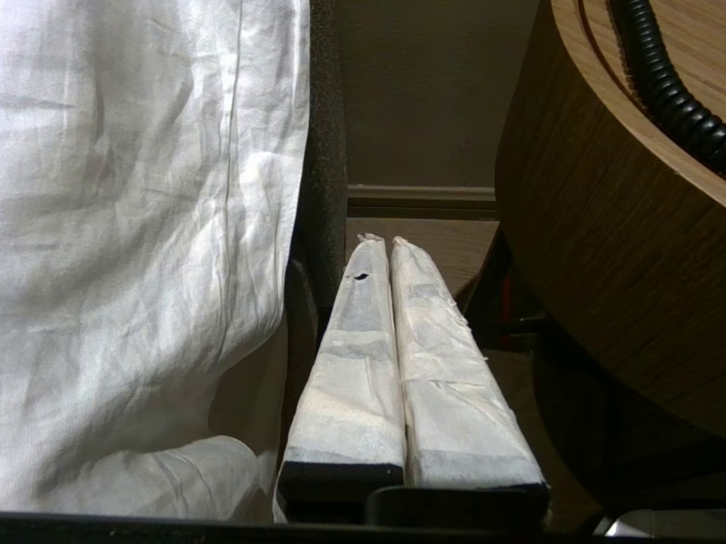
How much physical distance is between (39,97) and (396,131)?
0.621 m

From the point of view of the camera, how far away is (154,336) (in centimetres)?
17.7

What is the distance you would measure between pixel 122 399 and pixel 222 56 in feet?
0.522

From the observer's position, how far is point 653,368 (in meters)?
0.290

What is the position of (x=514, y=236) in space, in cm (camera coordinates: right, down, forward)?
(10.9, -2.6, 36.5)

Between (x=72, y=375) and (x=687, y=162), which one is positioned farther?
(x=687, y=162)

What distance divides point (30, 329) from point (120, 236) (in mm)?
46

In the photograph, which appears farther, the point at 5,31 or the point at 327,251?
the point at 327,251

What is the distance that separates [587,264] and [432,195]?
58.2cm

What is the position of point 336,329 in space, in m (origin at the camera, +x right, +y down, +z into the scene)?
(-0.005, 0.011, 0.096)

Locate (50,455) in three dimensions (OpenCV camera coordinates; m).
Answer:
(-0.090, 0.053, 0.138)

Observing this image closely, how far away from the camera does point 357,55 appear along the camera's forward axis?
2.038 feet

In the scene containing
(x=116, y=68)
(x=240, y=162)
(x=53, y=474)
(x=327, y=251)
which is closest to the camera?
(x=53, y=474)

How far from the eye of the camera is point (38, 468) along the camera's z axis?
5.34 inches

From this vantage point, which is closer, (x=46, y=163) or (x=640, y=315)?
(x=46, y=163)

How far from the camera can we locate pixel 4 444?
0.132 metres

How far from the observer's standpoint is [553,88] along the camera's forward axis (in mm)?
273

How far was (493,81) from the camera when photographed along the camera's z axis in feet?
2.153

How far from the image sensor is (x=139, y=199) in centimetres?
18.8

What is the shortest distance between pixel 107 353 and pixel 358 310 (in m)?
0.105

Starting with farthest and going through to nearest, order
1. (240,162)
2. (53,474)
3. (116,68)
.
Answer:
(240,162)
(116,68)
(53,474)

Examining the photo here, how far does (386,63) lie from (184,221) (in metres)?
0.501

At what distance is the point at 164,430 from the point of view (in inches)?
7.62
